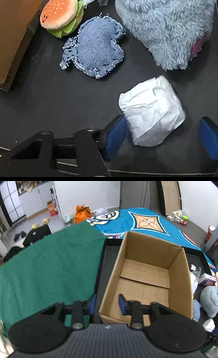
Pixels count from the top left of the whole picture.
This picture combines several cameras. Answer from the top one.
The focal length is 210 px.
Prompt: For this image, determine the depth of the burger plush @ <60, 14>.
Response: 20.3 cm

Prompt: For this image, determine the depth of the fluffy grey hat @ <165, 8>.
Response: 12.6 cm

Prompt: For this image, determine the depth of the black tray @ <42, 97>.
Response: 21.3 cm

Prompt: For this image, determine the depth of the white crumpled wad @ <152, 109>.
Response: 12.5 cm

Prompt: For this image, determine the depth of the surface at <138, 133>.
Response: 12.7 cm

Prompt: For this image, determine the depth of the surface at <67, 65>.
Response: 20.5 cm

